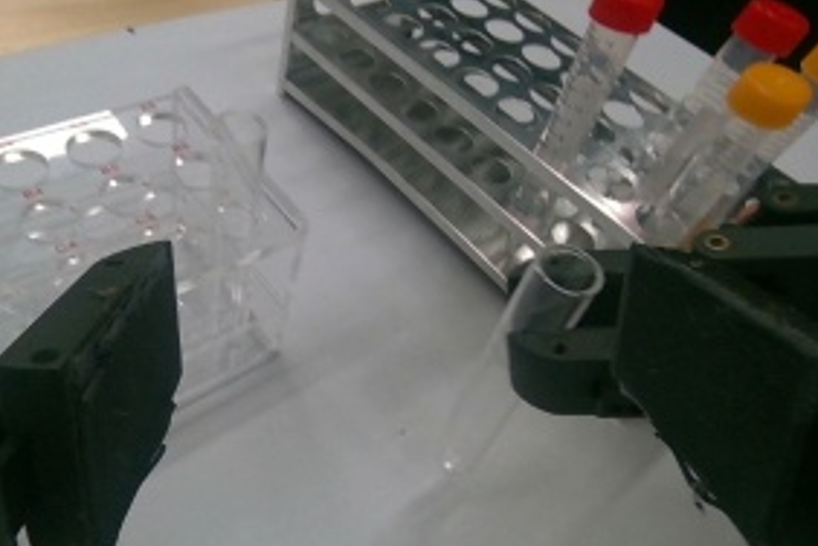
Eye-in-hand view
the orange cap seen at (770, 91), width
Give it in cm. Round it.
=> 2
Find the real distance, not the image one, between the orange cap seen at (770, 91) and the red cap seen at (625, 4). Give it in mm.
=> 52
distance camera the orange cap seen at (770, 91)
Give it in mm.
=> 193
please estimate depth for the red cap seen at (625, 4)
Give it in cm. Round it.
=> 20
